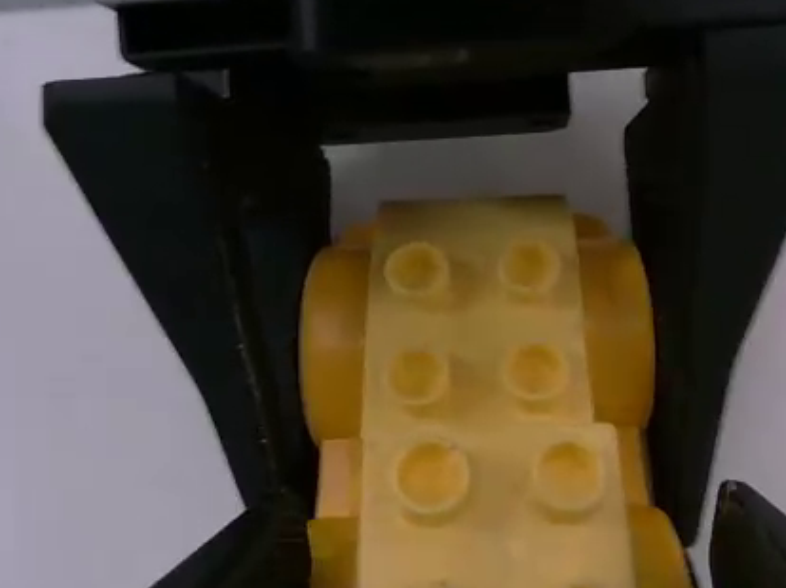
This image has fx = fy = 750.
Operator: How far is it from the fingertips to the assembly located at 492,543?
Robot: about 9 millimetres
